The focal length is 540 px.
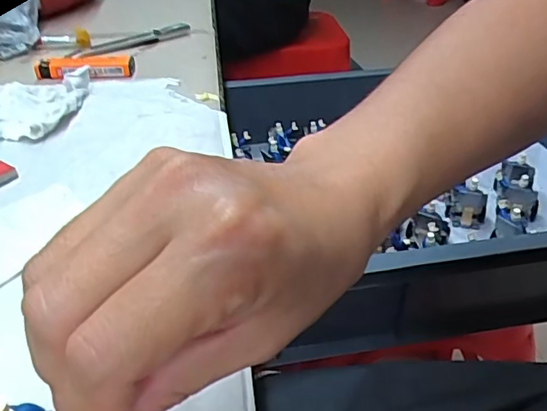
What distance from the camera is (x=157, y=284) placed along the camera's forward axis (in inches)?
4.55

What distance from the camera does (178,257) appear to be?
0.387 ft

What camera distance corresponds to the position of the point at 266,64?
123.6cm

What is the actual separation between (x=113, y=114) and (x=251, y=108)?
38.5cm

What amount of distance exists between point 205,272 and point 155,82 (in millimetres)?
349

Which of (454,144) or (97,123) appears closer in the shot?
(454,144)

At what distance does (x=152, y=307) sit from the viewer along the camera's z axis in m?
0.11

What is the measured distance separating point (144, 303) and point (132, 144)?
0.866 feet

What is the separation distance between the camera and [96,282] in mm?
121

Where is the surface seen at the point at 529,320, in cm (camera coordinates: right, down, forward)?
(25.6, 11.5, 53.6)

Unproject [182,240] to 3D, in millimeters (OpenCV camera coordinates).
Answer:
(-20, 8, 120)

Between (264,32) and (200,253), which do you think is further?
(264,32)

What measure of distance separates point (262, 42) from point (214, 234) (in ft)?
3.65

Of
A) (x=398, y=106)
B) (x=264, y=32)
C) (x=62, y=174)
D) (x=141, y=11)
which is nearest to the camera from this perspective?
(x=398, y=106)

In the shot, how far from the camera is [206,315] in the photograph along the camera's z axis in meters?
0.12

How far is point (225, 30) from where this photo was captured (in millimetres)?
1119

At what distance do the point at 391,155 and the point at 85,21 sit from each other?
526mm

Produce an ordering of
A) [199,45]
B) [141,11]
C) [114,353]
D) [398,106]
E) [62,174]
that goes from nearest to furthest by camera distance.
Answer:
[114,353]
[398,106]
[62,174]
[199,45]
[141,11]

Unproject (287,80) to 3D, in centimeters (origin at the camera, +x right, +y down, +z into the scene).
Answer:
(2.0, -17.6, 75.9)

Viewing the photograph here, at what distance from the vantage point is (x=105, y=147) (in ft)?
1.17

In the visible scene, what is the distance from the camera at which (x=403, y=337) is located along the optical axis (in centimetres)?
52.6

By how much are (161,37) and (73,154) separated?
22.0cm

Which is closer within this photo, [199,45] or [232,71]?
[199,45]
